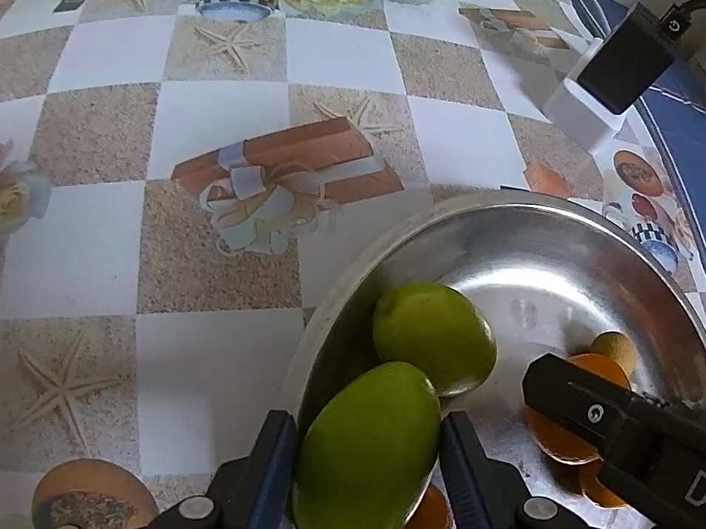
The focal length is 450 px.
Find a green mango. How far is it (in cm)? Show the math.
Position in the image: (366, 460)
Endpoints: (309, 427), (426, 486)
Size in pixels = √((426 - 309)² + (486 - 427)²) = 131 px
Physical size ≈ 3.5 cm
Depth = focal length · physical size / size in pixels = 450 · 3.5 / 131 = 12.0 cm
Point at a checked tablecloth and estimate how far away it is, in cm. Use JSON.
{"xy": [74, 256], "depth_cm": 16.2}
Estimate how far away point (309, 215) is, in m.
0.195
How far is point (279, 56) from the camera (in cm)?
22.3
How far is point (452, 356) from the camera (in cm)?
15.6
